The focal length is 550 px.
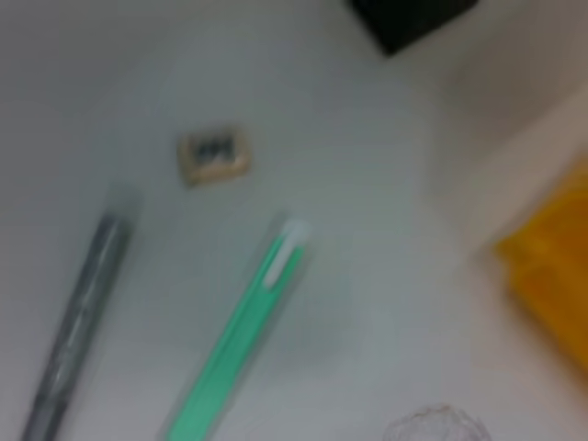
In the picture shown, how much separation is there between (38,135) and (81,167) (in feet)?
0.09

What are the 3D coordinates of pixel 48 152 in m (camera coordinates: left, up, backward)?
(0.122, 0.034, -0.273)

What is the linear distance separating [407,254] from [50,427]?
0.601 ft

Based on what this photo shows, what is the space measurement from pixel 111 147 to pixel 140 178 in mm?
21

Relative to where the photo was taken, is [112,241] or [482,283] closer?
[112,241]

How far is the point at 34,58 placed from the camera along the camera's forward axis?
28.3 cm

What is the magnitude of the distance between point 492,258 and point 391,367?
0.08m

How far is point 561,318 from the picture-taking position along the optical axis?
0.27 meters

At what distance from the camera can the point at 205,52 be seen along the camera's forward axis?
29.9 centimetres

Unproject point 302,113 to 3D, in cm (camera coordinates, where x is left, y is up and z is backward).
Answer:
(-0.1, 5.8, -30.0)

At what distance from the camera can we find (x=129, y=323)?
259 mm

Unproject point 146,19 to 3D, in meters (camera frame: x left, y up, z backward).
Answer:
(0.081, 0.107, -0.298)

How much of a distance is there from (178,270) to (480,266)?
0.16 metres

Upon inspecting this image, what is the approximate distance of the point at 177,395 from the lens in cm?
25.5

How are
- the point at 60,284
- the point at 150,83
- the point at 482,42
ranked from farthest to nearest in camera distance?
the point at 482,42, the point at 150,83, the point at 60,284

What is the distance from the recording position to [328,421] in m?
0.26

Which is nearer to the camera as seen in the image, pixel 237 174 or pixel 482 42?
pixel 237 174

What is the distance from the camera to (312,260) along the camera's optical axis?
0.28 metres

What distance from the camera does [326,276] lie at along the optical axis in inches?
11.04

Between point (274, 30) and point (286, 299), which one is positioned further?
point (274, 30)

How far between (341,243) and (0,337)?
0.536 ft

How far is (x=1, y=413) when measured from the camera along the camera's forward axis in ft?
0.79

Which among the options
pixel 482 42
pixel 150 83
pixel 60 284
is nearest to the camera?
pixel 60 284
